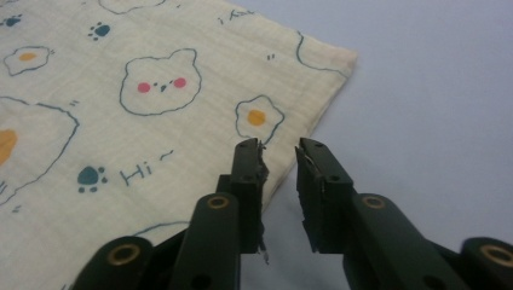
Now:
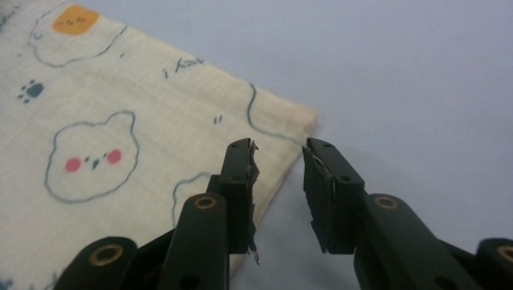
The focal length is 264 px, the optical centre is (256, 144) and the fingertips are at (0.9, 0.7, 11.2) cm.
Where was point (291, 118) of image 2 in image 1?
[335, 56]
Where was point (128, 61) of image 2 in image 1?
[185, 10]
